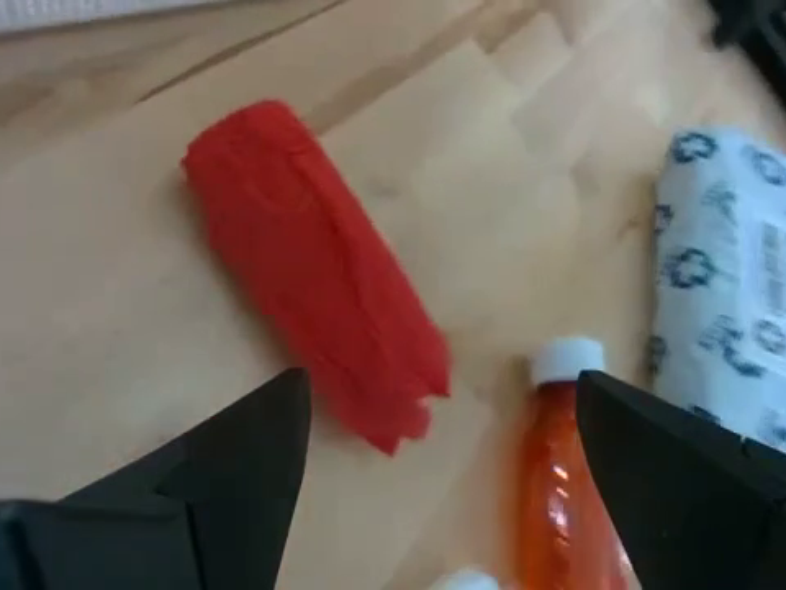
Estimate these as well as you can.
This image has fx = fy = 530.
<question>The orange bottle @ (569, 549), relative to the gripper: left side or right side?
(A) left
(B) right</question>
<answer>(B)</answer>
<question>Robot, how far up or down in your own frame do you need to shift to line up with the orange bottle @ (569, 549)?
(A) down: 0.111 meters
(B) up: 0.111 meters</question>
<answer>(A)</answer>
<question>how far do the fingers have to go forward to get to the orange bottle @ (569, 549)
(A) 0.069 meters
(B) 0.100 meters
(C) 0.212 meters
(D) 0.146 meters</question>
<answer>(A)</answer>
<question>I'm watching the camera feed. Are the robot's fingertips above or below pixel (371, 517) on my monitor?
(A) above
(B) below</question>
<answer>(A)</answer>
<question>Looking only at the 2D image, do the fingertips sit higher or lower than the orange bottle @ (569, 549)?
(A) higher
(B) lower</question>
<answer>(A)</answer>
